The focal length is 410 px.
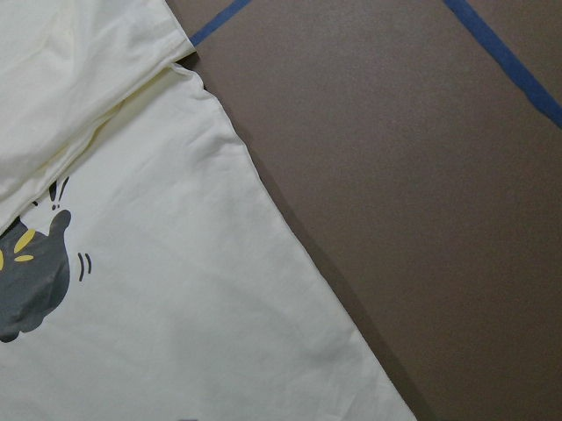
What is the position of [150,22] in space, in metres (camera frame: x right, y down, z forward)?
(-0.110, -0.156, 0.338)

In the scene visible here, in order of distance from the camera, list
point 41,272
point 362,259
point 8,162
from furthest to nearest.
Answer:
point 8,162
point 41,272
point 362,259

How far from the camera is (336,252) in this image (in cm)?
25.1

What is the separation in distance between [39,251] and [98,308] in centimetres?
8.3

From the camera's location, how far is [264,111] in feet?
0.942

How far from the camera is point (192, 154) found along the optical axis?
29.9cm

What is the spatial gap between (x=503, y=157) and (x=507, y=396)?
0.127 metres

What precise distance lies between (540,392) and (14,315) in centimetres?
37.4

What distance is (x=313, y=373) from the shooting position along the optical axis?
0.792 ft

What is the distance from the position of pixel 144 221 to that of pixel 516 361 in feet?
0.829

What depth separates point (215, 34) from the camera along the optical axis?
0.316 metres

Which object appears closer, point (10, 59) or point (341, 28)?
point (341, 28)

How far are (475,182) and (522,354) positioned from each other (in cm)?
9.3

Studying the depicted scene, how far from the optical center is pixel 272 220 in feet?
0.878

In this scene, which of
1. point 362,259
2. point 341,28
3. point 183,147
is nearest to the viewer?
point 362,259

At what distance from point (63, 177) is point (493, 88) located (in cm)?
32.9

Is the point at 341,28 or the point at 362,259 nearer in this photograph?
the point at 362,259

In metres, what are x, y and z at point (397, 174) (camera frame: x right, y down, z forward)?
(0.070, -0.021, 0.246)

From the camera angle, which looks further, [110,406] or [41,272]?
[41,272]

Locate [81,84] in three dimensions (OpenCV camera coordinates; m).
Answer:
(-0.161, -0.100, 0.325)

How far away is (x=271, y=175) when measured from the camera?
0.907ft

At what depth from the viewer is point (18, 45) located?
40.5 cm

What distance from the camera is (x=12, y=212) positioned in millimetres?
355
